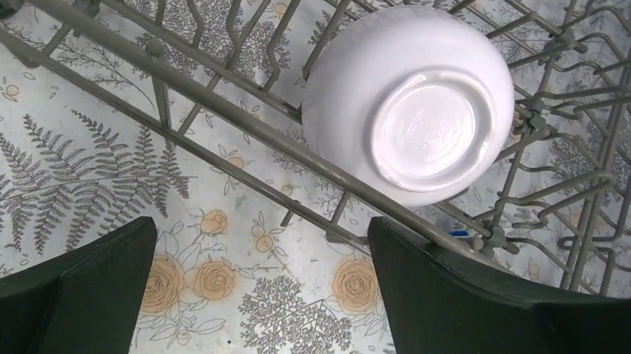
<question>find the forward offset of the white bowl at (x=408, y=100) from the fingertips along the gripper's axis
Tell me briefly.</question>
<answer>48 millimeters or so.</answer>
<question>The white bowl at (x=408, y=100), left of the hand or right of it? Tell me briefly.</question>
<answer>Right, no doubt.</answer>
